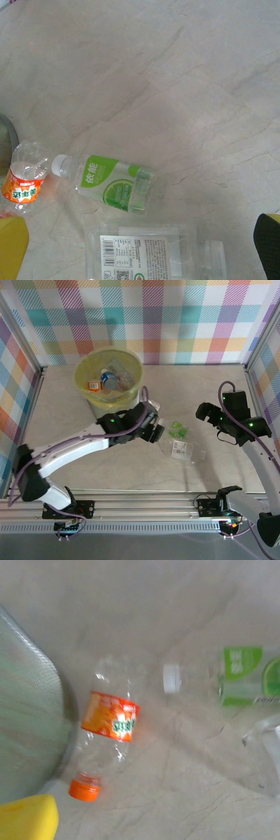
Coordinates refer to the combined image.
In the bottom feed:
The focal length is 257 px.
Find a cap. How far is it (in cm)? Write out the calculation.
Location: (84, 786)
Endpoints: (70, 787), (97, 795)
Span in the image = √((97 − 70)² + (795 − 787)²) = 28 px
Physical span ≈ 2.9 cm
Distance from the camera = focal length × physical span / span in the image = 257 × 2.9 / 28 = 26.6 cm
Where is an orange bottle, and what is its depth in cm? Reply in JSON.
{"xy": [109, 717], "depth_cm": 25.3}
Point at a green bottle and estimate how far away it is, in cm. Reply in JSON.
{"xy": [252, 675], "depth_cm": 25.8}
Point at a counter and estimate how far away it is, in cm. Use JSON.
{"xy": [182, 593], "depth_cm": 35.7}
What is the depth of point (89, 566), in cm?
37.9
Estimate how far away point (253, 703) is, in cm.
28.6
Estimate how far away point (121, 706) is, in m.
0.256
